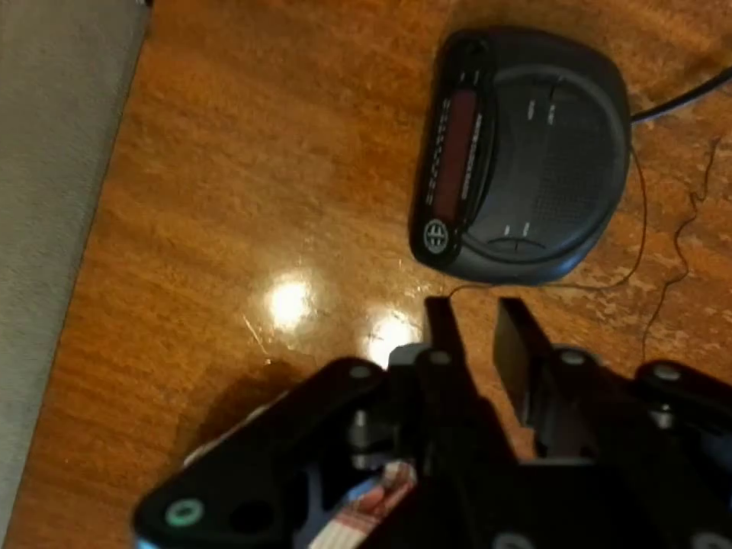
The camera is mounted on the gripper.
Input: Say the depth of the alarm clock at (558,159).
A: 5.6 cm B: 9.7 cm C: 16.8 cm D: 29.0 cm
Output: D: 29.0 cm
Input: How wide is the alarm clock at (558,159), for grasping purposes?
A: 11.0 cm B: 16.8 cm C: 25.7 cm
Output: A: 11.0 cm
